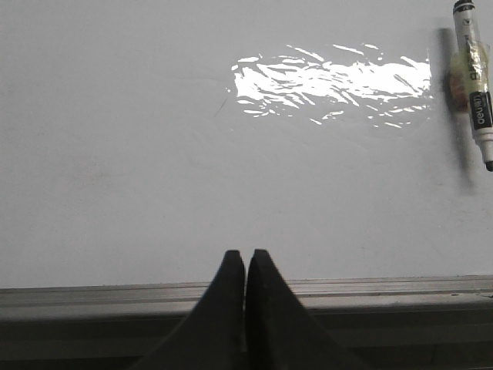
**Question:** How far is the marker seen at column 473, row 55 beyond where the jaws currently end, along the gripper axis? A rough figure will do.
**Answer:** approx. 0.20 m

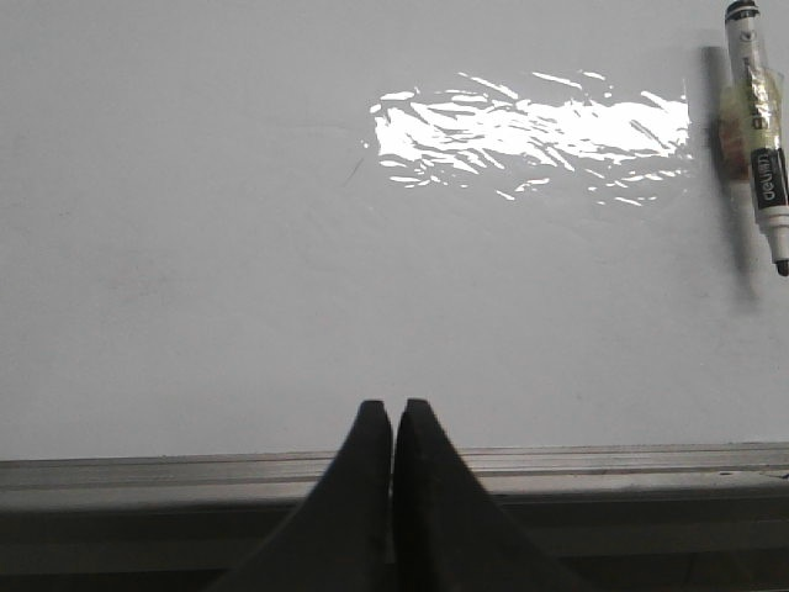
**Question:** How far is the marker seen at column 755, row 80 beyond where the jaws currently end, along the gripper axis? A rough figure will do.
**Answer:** approx. 0.20 m

